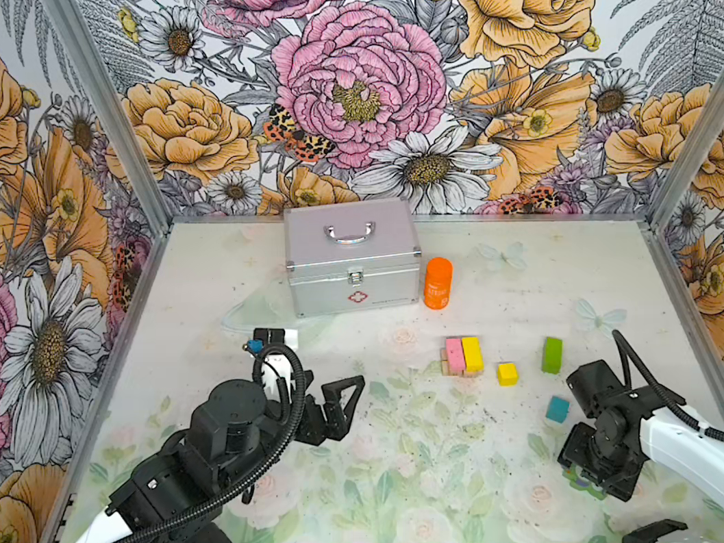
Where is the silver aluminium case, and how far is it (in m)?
(349, 257), 0.980 m
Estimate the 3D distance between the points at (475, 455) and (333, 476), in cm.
23.9
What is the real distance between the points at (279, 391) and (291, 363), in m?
0.147
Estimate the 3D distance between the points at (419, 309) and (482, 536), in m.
0.439
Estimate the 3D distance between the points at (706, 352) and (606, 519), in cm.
44.1
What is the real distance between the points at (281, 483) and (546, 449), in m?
0.447
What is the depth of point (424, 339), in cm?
103.1
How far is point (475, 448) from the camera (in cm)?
89.1
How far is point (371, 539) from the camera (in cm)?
80.3
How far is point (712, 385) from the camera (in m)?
0.984
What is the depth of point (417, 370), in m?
0.984
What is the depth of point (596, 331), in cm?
104.6
